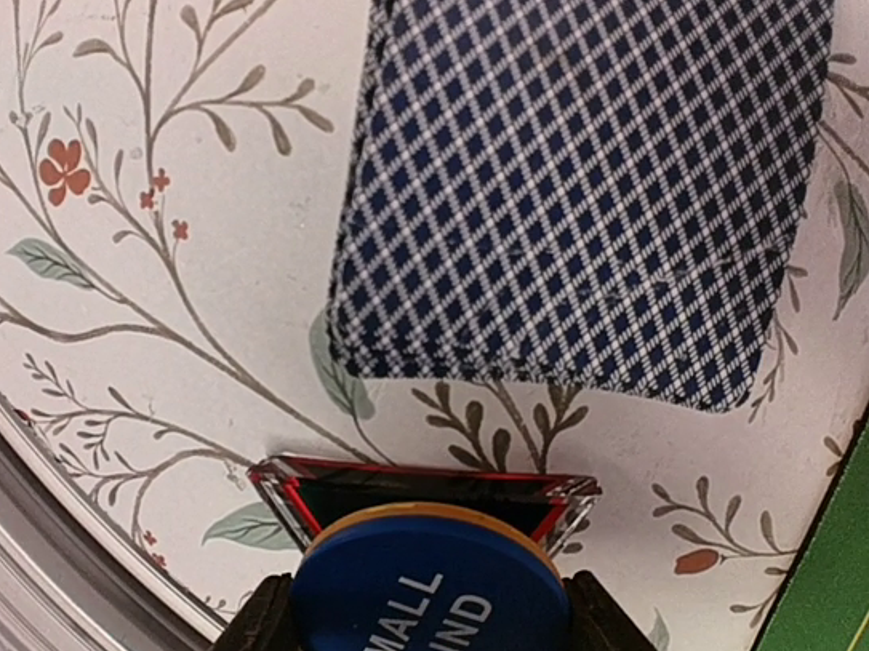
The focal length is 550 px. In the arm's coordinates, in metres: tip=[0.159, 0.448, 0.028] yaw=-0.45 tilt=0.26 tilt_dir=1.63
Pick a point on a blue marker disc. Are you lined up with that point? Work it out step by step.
Blue marker disc: pixel (429, 607)
Going straight down, the gripper lands at: (430, 602)
Gap right in the image ~ 0.002 m
Gap up in the image ~ 0.009 m
Image right, in the arm's axes = (cos(yaw), sin(yaw)) = (cos(-0.45), sin(-0.45)) = (0.900, -0.435)
Image up, in the arm's axes = (-sin(yaw), cos(yaw)) = (0.435, 0.900)
Move = gap right * image right + gap up * image up = 0.002 * (0.900, -0.435) + 0.009 * (0.435, 0.900) = (0.006, 0.007) m
Target = tip + move = (0.159, 0.448) + (0.006, 0.007) = (0.165, 0.455) m
Length of the move = sqrt(0.006**2 + 0.007**2) = 0.009 m
Lined up (within 0.02 m)? 0.009 < 0.02, so yes
